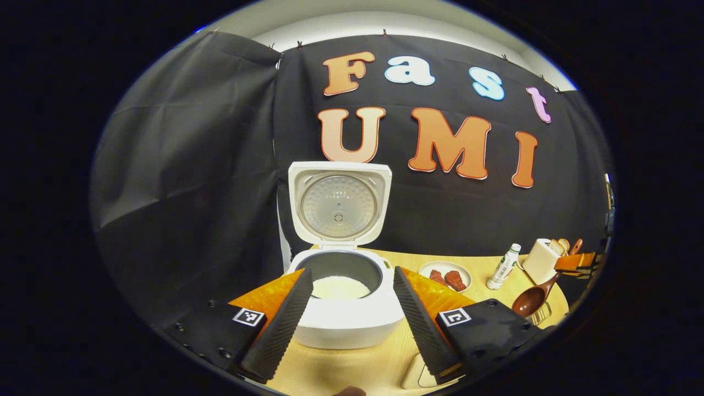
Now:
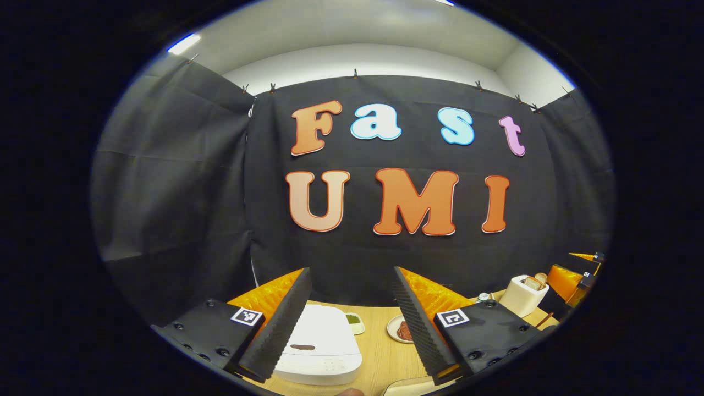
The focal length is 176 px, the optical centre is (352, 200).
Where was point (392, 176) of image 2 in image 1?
[427, 115]
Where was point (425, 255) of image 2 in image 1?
[457, 197]
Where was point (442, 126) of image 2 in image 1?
[474, 81]
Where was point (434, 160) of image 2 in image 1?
[467, 108]
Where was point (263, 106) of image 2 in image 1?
[291, 59]
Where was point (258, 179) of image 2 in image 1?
[289, 120]
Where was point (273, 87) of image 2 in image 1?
[299, 44]
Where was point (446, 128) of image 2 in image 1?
[478, 83]
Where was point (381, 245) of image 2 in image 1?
[415, 182]
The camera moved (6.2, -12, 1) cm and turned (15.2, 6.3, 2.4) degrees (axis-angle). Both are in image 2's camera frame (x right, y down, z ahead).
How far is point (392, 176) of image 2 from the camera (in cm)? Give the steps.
Same point in image 1: (427, 115)
Lens distortion: too large to triangulate
Depth ~ 71.2 cm
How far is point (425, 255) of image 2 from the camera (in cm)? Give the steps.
Same point in image 1: (457, 197)
Lens distortion: too large to triangulate
Depth ~ 68.0 cm
